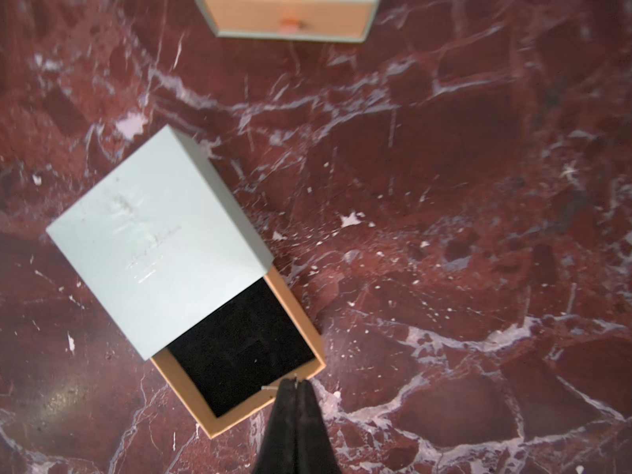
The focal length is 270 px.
Q: Depth-wise, which is further back, the jewelry box at [157, 242] or the earring at [268, 387]? Use a full sentence.
A: In this photo, of the jewelry box at [157, 242] and the earring at [268, 387], the more distant one is the earring.
Q: Check whether the distance from the camera to the desk at [477, 184] exceeds 8 cm. Write 1 for yes and 0 for no.
A: 1
Q: Depth reading at the spot at pixel [603, 423]? No need to be exact. Tell me briefly.
A: The depth of the spot at pixel [603, 423] is 21 cm.
Q: Which of the spot at pixel [43, 269] and the spot at pixel [135, 277] is at the greater distance from the camera? Use a full sentence.
A: As for the spot at pixel [43, 269] and the spot at pixel [135, 277], the farther away is the spot at pixel [43, 269].
Q: At what distance from the camera does the spot at pixel [252, 15] appear? No need to be exact. Use a full sentence.
A: The range from the camera to the spot at pixel [252, 15] is 14 cm.
Q: distance camera the spot at pixel [2, 102]
No need to be exact. Use a full sentence.
A: The distance from the camera to the spot at pixel [2, 102] is 16 cm.
